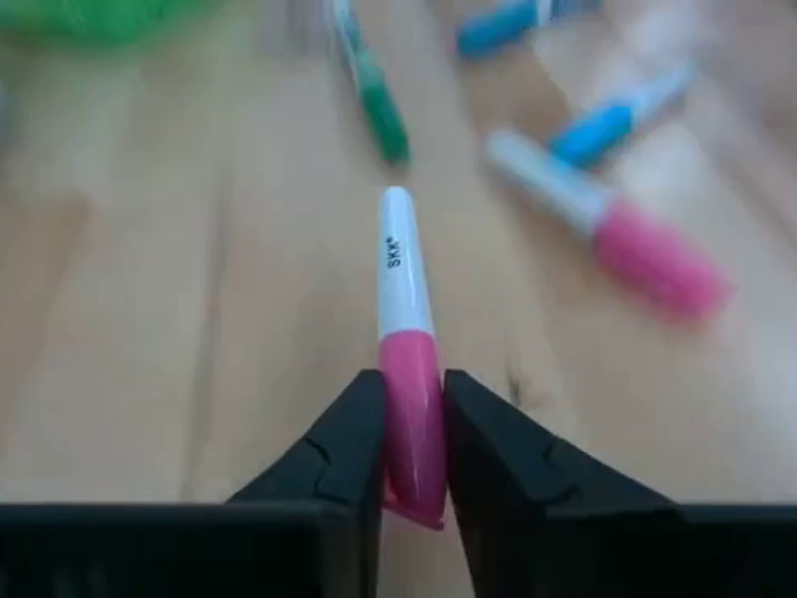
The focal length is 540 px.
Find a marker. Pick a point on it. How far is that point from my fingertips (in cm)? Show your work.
Where the fingertips would meet: at (417, 399), depth ≈ 11.0 cm
Marker: at (414, 406), depth ≈ 9.6 cm
Ahead = object depth - fingertip depth = 9.6 - 11.0 = -1.4 cm
Right of the fingertips ≈ -0.2 cm
Down from the fingertips ≈ -0.1 cm
Straight-line distance = √(ahead² + right² + down²) = √((-1.4)² + (-0.2)² + (-0.1)²) = 1.4 cm
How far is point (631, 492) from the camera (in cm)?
6.1
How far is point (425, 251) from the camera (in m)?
0.157
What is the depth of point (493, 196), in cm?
17.3
